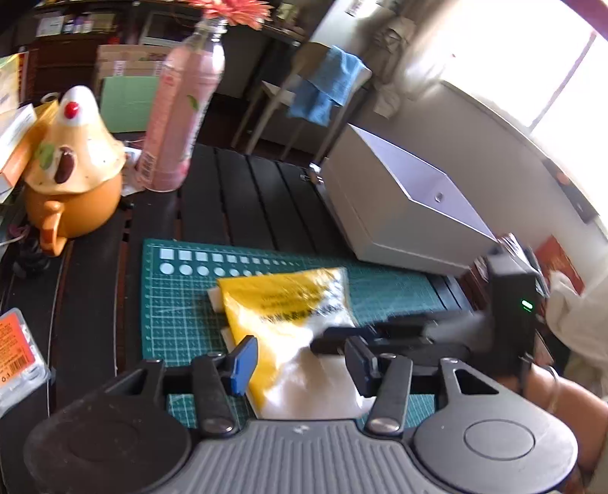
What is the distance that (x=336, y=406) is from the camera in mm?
234

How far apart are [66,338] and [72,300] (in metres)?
0.035

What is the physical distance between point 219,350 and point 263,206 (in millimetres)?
234

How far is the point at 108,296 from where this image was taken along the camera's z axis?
0.204 m

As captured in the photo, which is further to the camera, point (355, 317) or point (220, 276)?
point (355, 317)

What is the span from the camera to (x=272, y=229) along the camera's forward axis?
36.8 cm

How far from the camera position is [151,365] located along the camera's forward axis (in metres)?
0.083

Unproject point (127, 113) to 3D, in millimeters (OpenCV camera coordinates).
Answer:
(-882, -824, 1052)

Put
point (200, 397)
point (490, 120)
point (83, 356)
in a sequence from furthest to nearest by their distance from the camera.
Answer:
point (490, 120) → point (83, 356) → point (200, 397)

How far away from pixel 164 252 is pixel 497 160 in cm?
123.4

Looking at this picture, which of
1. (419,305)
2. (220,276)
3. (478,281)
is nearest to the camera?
(220,276)

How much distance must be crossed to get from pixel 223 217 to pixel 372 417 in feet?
1.049

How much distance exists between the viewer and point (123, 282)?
0.221m

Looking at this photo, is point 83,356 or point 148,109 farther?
point 148,109

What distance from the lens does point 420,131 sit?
4.044 ft

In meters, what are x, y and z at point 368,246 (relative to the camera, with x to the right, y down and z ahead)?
(0.089, -0.039, 0.372)

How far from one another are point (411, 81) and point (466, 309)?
3.997 feet

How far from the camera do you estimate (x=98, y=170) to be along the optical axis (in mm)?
181

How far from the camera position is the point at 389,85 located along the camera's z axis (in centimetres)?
122.3

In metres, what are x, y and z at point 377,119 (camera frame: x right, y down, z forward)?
(0.448, -0.928, 1.458)

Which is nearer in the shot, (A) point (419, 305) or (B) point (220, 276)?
(B) point (220, 276)

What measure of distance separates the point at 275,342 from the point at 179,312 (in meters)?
0.090

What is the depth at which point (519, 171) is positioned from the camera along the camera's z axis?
2.665ft
